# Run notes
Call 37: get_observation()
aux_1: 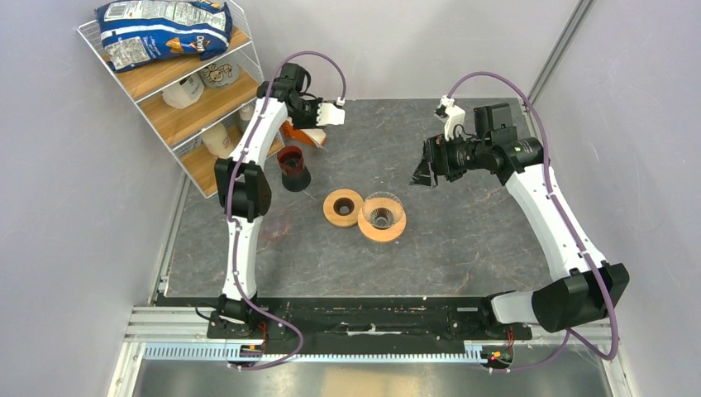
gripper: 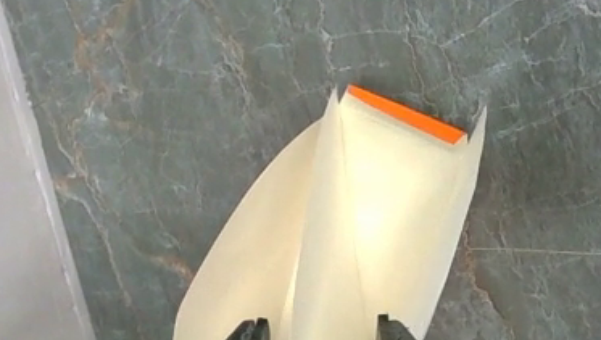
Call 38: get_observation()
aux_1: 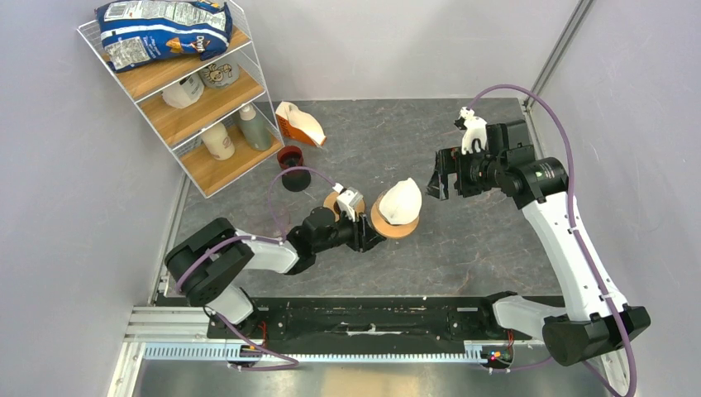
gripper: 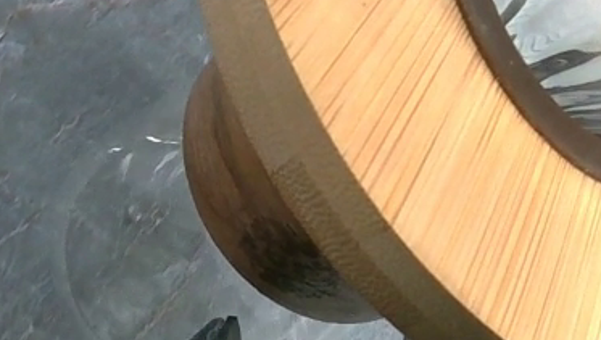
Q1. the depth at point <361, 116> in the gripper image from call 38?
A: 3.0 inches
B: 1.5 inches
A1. A: 3.0 inches

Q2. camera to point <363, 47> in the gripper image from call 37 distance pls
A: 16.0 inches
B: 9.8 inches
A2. B: 9.8 inches

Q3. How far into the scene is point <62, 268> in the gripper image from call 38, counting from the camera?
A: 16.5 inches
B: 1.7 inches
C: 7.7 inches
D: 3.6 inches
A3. C: 7.7 inches

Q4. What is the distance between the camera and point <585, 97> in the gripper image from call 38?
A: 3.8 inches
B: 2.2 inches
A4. A: 3.8 inches

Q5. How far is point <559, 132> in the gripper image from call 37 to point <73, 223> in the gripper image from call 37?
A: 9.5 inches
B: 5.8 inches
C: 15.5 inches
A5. A: 9.5 inches

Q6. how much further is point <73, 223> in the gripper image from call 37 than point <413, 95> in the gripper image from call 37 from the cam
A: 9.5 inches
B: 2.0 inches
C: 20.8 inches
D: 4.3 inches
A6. D: 4.3 inches

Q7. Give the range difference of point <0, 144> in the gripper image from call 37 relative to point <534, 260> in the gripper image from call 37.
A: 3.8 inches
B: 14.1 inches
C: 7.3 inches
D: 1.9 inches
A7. A: 3.8 inches

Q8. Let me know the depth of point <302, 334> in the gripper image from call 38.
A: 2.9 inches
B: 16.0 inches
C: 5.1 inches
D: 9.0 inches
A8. D: 9.0 inches

